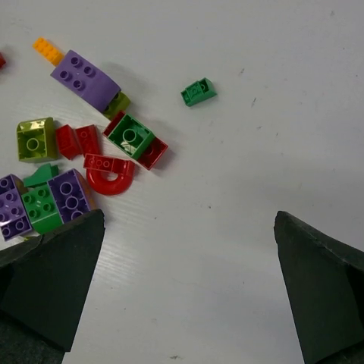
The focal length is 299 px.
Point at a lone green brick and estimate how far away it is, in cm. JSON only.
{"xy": [200, 91], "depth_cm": 31.1}
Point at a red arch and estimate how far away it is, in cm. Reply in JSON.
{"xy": [110, 174], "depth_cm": 32.0}
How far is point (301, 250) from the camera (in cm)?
11.0
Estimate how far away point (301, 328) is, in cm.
11.0
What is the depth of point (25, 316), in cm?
8.4
